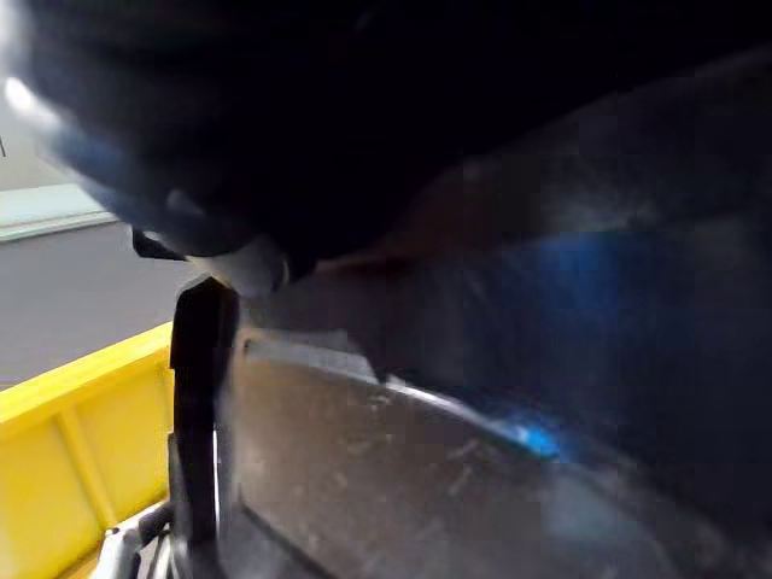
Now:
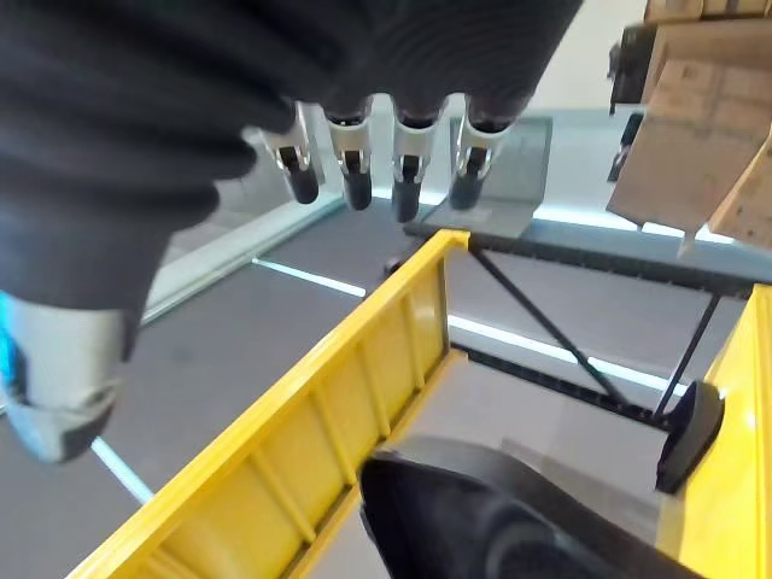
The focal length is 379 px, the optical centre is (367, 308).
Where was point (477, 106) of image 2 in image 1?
moved
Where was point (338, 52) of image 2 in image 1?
on the gripper
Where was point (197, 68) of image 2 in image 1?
on the gripper
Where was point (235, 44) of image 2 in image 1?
on the gripper
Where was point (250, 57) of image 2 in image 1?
on the gripper
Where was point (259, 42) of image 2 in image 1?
on the gripper
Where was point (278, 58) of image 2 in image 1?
on the gripper
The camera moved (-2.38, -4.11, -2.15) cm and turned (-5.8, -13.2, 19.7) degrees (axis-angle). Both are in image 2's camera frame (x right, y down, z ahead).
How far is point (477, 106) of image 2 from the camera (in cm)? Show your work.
In image 1: it moved, so can't triangulate
Depth by eye ≈ 14.6 cm
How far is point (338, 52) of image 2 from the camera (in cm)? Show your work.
In image 1: it moves with the camera, so can't triangulate
Depth by eye ≈ 7.2 cm
